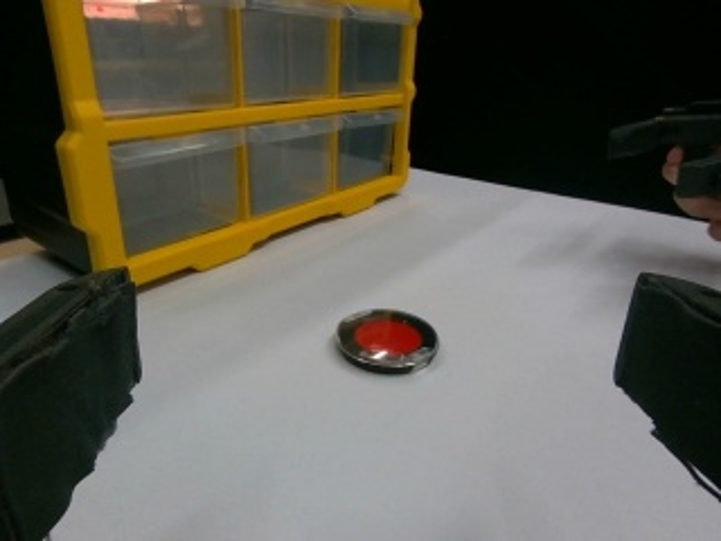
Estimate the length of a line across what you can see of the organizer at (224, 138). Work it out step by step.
Actual size ~ 40.2 cm
Edge pixels: (7, 142), (406, 142)
Size in the image = 406 - 7 = 399 px
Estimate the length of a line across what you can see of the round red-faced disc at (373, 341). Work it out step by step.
Actual size ~ 5.8 cm
Edge pixels: (339, 341), (435, 341)
Size in the image = 435 - 339 = 96 px
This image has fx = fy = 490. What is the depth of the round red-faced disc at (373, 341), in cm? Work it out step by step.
Distance = focal length * actual size / size in the image = 490 * 5.8 / 96 = 29.6 cm
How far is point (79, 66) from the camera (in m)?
0.284
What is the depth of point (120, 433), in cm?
22.6
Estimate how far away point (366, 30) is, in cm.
48.7
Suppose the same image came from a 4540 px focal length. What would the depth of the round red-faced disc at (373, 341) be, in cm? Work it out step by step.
Distance = focal length * actual size / size in the image = 4540 * 5.8 / 96 = 274.3 cm
